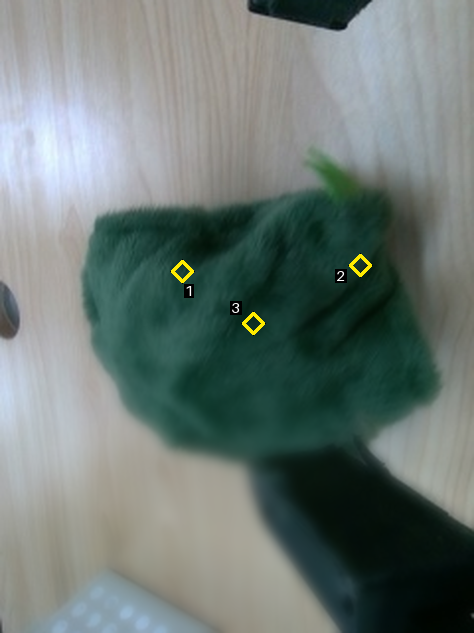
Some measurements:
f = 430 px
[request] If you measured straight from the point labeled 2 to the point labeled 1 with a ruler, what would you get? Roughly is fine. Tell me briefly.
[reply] Straight line: 2 in.
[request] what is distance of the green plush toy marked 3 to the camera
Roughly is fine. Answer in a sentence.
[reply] It's roughly 5 in from the lens.
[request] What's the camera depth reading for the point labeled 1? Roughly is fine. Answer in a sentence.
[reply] Its depth is about 6 in.
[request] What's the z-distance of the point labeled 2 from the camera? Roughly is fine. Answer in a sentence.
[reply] It's 5 in away.
